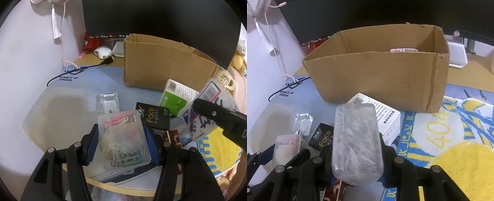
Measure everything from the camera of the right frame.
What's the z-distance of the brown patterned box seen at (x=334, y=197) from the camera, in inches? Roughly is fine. 5 inches
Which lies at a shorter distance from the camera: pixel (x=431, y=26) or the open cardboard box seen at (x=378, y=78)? the open cardboard box seen at (x=378, y=78)
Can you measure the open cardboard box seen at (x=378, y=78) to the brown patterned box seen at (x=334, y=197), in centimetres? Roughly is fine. 16 centimetres
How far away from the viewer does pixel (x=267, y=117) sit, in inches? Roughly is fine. 11 inches
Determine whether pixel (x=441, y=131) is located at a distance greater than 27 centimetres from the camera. no
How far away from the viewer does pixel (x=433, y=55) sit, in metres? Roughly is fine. 0.11 metres
